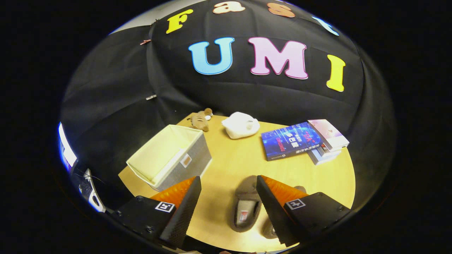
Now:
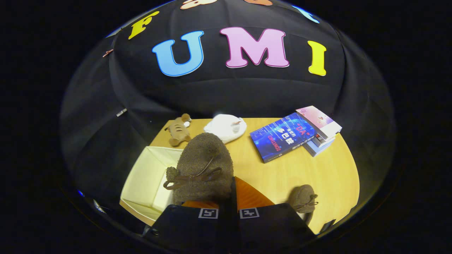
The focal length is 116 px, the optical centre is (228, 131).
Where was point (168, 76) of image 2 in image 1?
[200, 74]
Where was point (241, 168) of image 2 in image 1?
[246, 161]
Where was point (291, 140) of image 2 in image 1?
[296, 144]
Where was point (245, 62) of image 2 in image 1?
[267, 70]
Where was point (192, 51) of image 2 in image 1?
[223, 55]
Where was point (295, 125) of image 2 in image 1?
[304, 132]
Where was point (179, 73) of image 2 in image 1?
[210, 73]
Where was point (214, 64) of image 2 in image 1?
[240, 68]
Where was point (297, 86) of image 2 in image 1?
[313, 99]
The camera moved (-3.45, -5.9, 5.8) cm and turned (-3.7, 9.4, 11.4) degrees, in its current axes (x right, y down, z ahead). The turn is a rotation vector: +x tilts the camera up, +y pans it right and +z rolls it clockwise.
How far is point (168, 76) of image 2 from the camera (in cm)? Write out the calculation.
In image 1: (200, 74)
Lens distortion: too large to triangulate
Estimated depth: about 58.2 cm
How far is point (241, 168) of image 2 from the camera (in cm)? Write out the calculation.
In image 1: (246, 161)
Lens distortion: too large to triangulate
Estimated depth: about 42.9 cm
